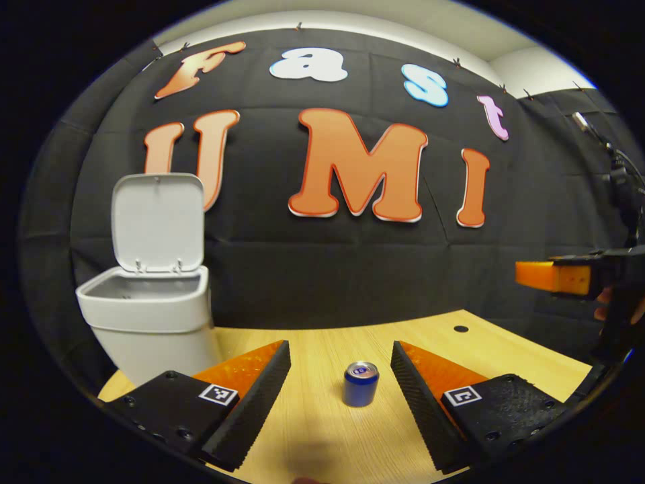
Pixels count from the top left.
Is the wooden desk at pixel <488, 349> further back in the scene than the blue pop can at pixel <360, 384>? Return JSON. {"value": true}
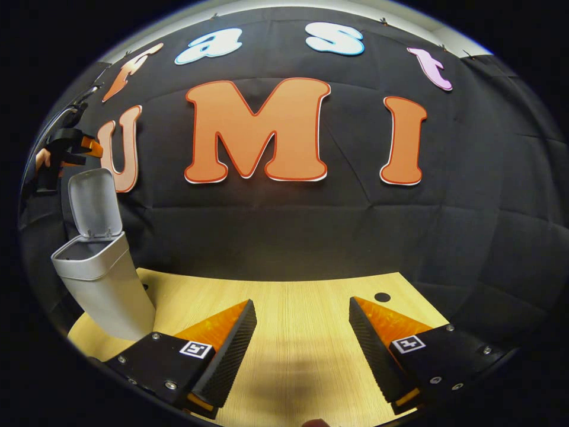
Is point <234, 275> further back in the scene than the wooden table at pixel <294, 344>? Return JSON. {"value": true}
